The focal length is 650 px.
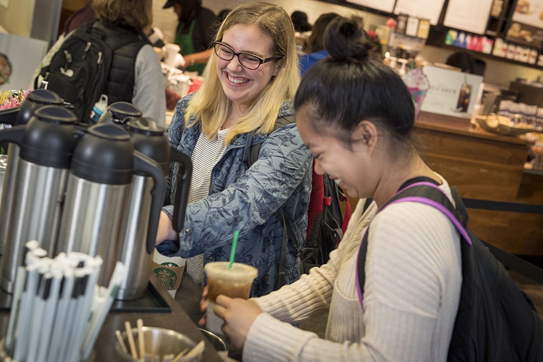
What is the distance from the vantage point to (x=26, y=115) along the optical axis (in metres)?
1.42

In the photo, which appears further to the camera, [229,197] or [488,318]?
[229,197]

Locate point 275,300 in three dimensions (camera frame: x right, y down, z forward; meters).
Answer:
(0.01, 0.31, 1.68)

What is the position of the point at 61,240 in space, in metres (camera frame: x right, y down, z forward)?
(-0.39, 0.11, 1.21)

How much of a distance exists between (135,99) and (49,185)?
2573 millimetres

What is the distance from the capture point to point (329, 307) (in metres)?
1.78

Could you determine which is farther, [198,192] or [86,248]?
[198,192]

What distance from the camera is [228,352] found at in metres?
1.53

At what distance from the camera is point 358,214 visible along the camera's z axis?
173 centimetres

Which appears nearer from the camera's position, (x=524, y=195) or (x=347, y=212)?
(x=347, y=212)

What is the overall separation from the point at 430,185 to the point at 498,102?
5978mm

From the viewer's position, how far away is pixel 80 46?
11.8 feet

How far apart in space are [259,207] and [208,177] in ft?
1.14

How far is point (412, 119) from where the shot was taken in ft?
4.69

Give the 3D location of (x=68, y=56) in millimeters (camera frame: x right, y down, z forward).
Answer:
(-1119, -685, 3592)

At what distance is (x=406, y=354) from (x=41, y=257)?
72 centimetres

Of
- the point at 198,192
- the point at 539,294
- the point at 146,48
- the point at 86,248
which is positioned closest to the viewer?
the point at 86,248

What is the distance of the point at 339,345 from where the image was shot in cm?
131

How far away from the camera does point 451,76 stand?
18.5ft

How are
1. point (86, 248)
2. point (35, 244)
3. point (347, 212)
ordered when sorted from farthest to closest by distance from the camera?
point (347, 212), point (86, 248), point (35, 244)

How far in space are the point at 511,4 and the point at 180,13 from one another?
4078mm

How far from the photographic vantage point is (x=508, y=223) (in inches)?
243

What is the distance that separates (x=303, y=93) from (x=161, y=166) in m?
0.36
